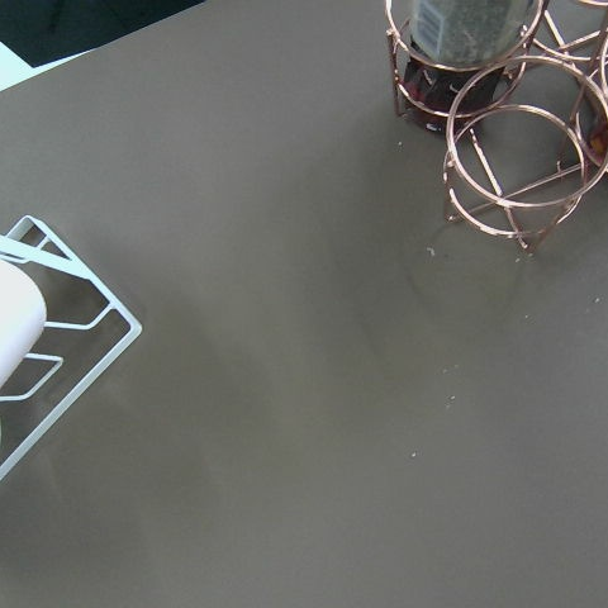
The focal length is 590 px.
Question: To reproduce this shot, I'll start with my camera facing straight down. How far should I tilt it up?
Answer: 14 deg

